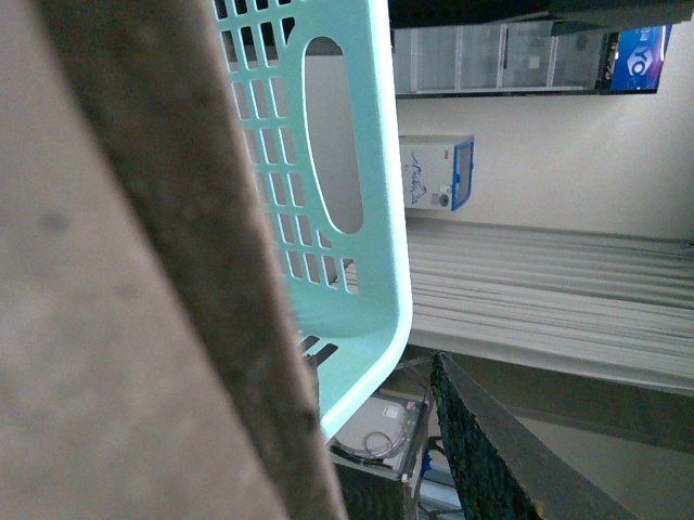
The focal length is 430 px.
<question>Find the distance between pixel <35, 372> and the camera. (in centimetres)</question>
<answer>About 4.9 centimetres.</answer>
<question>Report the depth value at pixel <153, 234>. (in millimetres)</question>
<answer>About 63 millimetres.</answer>
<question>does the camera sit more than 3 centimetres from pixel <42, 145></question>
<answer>Yes.</answer>
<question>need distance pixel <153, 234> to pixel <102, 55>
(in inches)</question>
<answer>About 1.0 inches.</answer>
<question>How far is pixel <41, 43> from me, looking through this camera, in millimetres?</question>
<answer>About 54 millimetres.</answer>
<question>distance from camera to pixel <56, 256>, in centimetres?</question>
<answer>About 5.2 centimetres.</answer>
